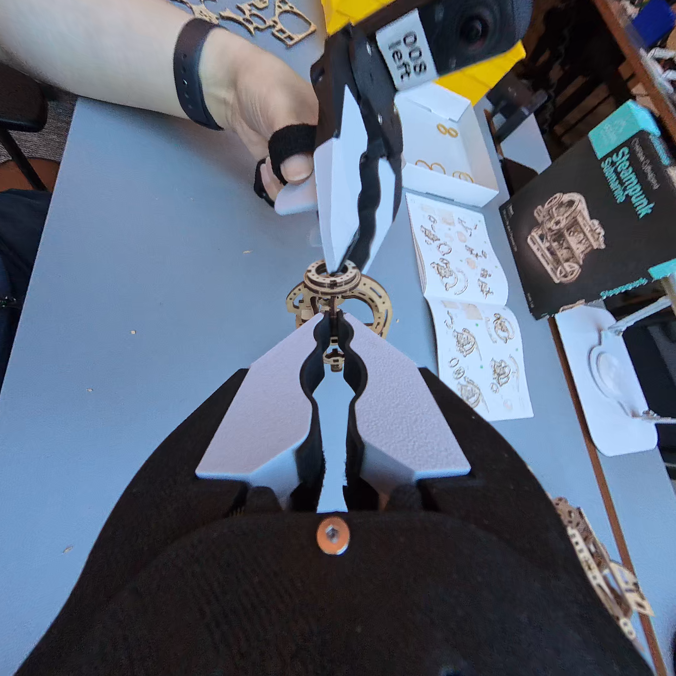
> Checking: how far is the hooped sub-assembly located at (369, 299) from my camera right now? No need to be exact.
16 cm
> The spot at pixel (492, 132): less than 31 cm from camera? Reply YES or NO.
NO
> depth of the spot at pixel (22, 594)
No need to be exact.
16 cm
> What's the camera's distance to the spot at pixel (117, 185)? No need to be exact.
24 cm
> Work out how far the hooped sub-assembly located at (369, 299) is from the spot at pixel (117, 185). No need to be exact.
25 cm
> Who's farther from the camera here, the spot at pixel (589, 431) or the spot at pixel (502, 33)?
the spot at pixel (589, 431)
